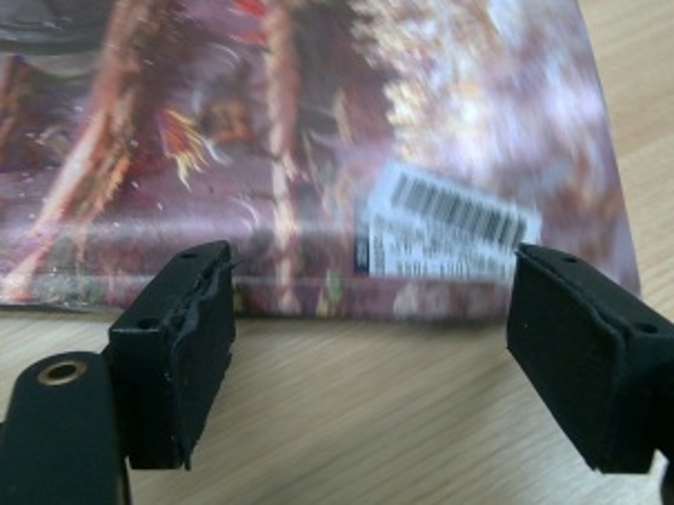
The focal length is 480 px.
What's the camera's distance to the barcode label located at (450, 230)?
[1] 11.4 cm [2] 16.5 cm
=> [1] 11.4 cm
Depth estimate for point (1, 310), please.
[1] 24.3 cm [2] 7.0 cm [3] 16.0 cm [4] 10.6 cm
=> [4] 10.6 cm
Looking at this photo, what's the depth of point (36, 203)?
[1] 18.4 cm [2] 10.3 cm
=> [2] 10.3 cm
